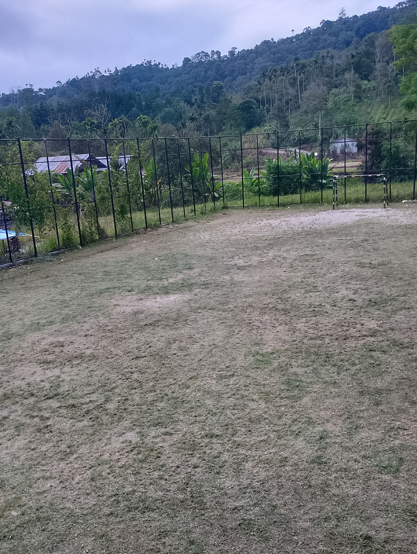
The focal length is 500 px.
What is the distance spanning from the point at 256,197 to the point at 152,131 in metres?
30.7

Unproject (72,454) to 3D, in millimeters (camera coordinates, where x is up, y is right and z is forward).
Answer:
(-1471, -1128, 4073)

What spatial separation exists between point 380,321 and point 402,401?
2.15 m

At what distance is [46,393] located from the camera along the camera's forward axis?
5.18m

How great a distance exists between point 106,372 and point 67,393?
56 cm

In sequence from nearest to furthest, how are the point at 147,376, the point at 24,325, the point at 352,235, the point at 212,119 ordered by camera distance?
the point at 147,376 → the point at 24,325 → the point at 352,235 → the point at 212,119

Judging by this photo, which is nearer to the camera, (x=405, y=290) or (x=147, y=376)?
(x=147, y=376)

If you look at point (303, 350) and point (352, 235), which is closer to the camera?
point (303, 350)

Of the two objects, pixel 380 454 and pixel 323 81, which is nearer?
pixel 380 454

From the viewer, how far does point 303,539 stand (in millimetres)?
3072

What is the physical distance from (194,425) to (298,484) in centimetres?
114

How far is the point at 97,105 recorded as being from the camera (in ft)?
255

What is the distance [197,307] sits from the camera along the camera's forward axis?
7730mm

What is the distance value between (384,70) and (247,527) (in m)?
67.6

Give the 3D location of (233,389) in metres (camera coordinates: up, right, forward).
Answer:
(-1.14, 0.25, 4.99)

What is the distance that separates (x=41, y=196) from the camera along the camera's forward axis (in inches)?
491

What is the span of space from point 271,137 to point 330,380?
5255 centimetres

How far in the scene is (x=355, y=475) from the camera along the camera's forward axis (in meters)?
3.63

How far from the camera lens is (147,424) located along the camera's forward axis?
4453mm

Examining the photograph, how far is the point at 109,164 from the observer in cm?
1569

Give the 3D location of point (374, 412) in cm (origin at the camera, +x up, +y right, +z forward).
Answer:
(-120, 147, 443)

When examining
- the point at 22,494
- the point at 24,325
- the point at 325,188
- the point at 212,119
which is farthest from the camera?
the point at 212,119

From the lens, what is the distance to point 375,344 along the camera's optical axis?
5.86 m
